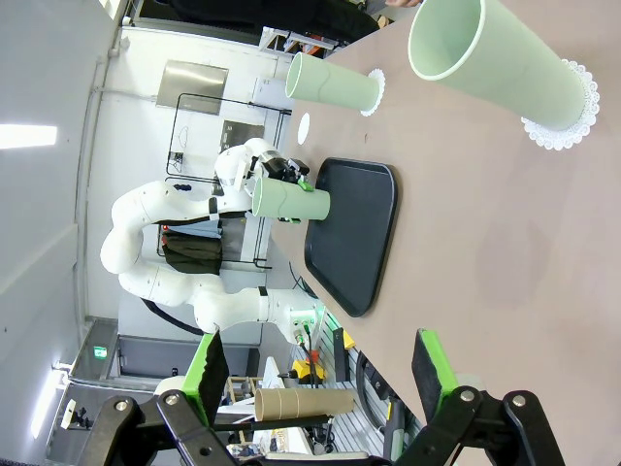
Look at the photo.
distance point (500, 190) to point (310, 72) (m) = 0.37
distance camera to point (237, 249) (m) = 4.48
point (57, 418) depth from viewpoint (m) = 2.78
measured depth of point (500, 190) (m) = 0.34
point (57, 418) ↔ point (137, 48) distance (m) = 4.35
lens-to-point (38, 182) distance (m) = 2.35
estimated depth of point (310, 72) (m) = 0.54
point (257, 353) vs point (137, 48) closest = point (137, 48)
